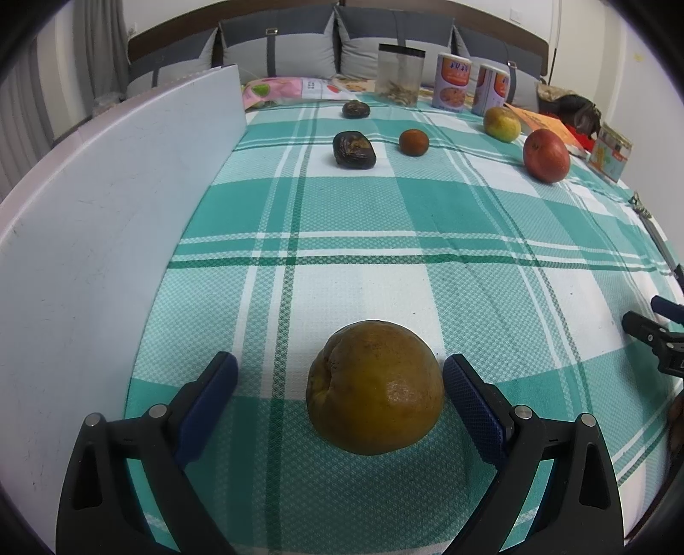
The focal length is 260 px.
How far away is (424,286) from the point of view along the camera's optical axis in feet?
0.47

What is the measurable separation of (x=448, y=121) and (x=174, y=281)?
439mm

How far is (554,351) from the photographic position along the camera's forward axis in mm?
112

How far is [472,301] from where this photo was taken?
0.14 meters

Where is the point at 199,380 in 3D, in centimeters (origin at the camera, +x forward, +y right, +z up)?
(8.3, -5.1, -3.6)

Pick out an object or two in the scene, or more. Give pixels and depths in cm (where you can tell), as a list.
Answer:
- small orange fruit [414,142]: 23.4 cm
- white board [107,205]
- yellow-green fruit [501,123]: 29.1 cm
- brownish-yellow round fruit [375,387]: 7.2 cm

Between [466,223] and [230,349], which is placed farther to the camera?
[466,223]

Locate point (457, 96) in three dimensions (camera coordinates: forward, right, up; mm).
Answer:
(363, 220, 345)

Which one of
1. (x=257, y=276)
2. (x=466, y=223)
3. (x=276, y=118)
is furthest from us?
(x=276, y=118)

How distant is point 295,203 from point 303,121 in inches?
8.25

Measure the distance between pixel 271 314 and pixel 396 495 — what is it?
0.10 m

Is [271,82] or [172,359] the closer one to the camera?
[172,359]

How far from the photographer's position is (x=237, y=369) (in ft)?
0.36

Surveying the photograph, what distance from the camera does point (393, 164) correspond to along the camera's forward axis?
0.23 meters

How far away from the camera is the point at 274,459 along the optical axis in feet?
0.29

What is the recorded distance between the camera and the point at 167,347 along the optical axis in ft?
0.39

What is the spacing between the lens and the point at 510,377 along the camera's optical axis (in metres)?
0.11

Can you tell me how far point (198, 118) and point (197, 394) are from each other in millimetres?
212
